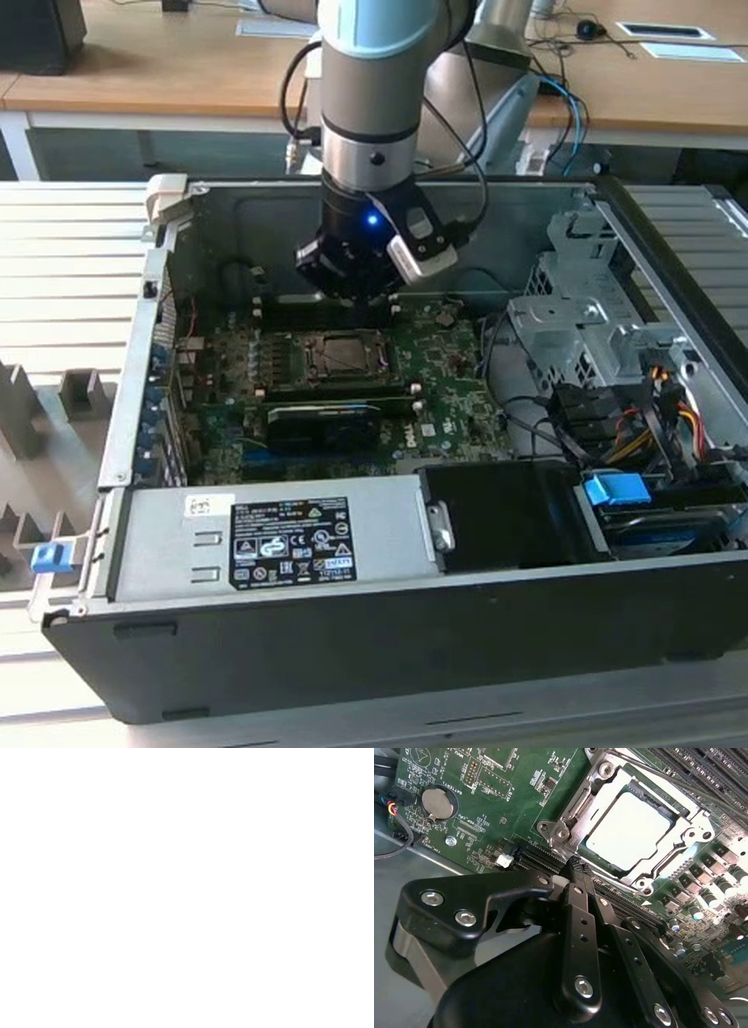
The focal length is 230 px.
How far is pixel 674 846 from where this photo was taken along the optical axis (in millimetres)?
156

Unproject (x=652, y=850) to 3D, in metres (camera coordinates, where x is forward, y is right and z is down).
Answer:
(0.155, 0.063, -0.024)

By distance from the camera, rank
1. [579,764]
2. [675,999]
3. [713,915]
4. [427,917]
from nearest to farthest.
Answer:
[427,917] → [675,999] → [579,764] → [713,915]

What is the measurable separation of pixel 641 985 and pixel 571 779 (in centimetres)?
12.0

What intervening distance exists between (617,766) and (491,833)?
0.09 meters

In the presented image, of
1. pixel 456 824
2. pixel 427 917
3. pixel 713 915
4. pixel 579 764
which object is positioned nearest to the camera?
pixel 427 917

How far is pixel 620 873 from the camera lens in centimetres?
17.1

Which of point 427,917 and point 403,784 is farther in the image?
point 403,784

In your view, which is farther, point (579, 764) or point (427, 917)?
point (579, 764)

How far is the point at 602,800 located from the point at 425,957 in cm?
12.1

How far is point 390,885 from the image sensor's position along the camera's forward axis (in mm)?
139

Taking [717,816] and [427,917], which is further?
[717,816]

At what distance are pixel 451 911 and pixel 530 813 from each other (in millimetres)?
101

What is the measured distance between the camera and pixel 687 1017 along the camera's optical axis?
80 mm

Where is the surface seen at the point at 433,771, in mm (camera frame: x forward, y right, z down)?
(143, -79, -72)

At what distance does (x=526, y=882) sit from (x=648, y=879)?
0.10 m

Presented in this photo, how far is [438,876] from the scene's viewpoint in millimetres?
165

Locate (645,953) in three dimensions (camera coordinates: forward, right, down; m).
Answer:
(0.104, 0.039, 0.030)

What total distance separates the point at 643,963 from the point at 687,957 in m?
0.17

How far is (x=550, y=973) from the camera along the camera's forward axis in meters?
0.07

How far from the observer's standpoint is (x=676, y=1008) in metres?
0.09

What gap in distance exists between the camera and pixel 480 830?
163 mm

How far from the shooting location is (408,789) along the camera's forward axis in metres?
0.15
